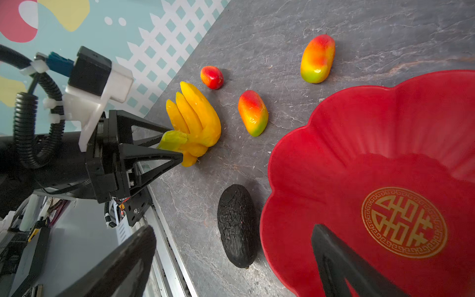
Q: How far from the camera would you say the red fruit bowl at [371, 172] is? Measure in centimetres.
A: 19.2 centimetres.
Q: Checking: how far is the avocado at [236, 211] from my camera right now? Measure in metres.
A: 0.210 metres.
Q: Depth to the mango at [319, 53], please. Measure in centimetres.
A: 25.3 centimetres.
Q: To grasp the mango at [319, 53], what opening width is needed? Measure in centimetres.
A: 4.5 centimetres.
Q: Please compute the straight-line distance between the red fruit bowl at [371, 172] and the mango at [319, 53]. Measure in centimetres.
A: 17.3 centimetres.
